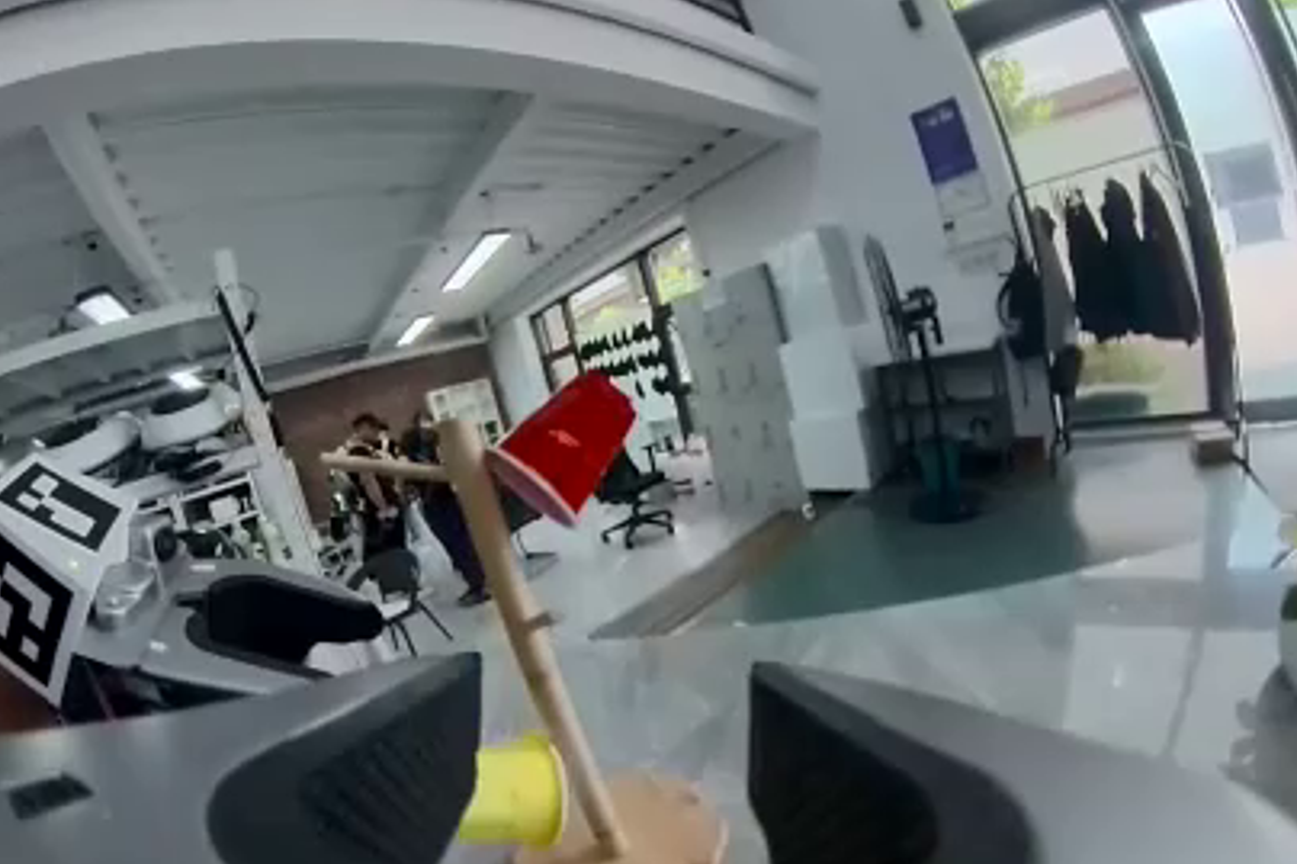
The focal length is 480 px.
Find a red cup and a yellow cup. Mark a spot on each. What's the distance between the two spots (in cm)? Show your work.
Red cup: pixel (560, 451), depth ≈ 26.1 cm
Yellow cup: pixel (524, 794), depth ≈ 23.8 cm
Gap across the image ≈ 20.1 cm
Depth gap = 26.1 − 23.8 = 2.3 cm
Total distance = √(gap across the image² + depth gap²) = √(20.1² + 2.3²) = 20.2 cm
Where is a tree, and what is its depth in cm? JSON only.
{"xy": [1022, 110], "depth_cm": 207.0}
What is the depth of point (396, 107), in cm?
197.8
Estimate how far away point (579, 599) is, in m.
3.09
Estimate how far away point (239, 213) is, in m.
2.27
